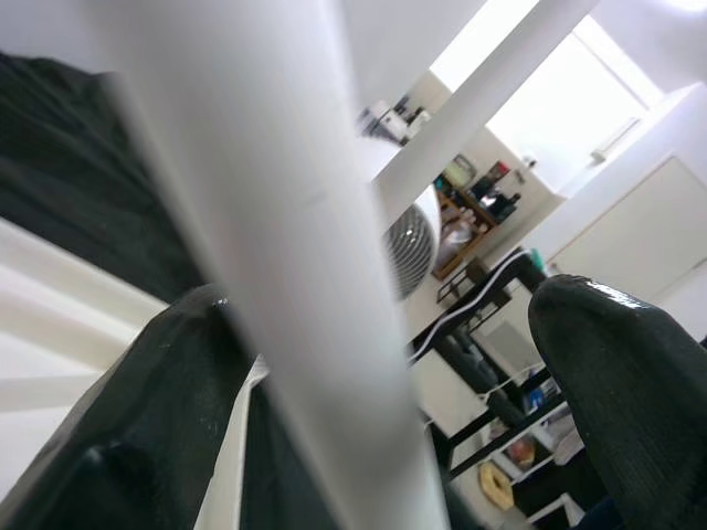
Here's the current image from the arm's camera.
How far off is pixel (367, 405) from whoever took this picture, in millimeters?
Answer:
78
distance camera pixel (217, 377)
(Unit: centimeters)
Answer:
7.6
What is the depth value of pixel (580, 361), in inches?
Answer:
3.3
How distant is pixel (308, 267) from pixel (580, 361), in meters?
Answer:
0.054
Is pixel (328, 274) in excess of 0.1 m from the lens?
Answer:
nope
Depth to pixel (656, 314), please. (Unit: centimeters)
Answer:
7.2
